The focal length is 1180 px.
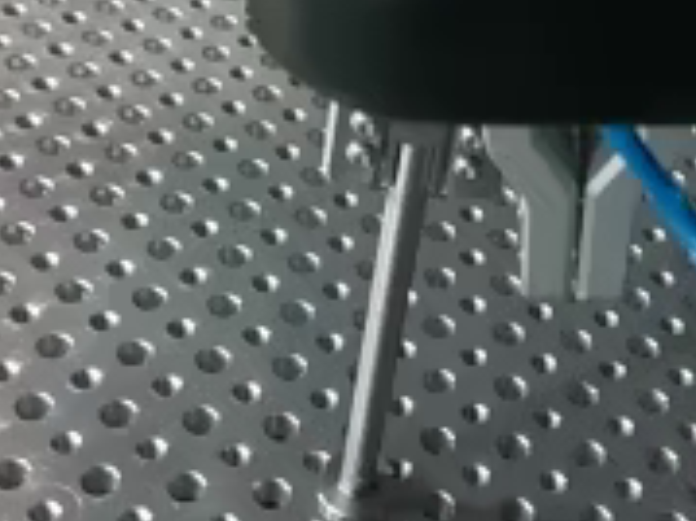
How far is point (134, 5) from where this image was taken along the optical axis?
1.432ft

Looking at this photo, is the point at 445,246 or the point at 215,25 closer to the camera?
the point at 445,246

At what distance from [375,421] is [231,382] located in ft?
0.198

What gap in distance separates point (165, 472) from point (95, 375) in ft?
0.122

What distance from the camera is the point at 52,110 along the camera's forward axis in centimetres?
38.9

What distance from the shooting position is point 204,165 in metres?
0.376

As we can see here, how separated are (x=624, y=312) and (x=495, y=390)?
0.053m

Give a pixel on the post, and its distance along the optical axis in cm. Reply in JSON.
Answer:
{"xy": [382, 316], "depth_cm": 24.2}

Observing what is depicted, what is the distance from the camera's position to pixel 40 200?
35.9 centimetres

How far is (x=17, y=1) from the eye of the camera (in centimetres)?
43.1

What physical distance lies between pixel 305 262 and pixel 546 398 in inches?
3.27

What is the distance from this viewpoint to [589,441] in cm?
31.1

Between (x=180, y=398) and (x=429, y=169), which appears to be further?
(x=180, y=398)

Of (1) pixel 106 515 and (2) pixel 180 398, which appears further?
(2) pixel 180 398

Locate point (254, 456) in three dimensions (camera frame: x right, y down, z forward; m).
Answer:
(-0.023, 0.048, 0.299)

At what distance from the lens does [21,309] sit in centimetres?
32.9

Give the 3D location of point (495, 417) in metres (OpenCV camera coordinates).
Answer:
(0.039, 0.042, 0.313)

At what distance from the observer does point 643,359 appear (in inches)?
13.11
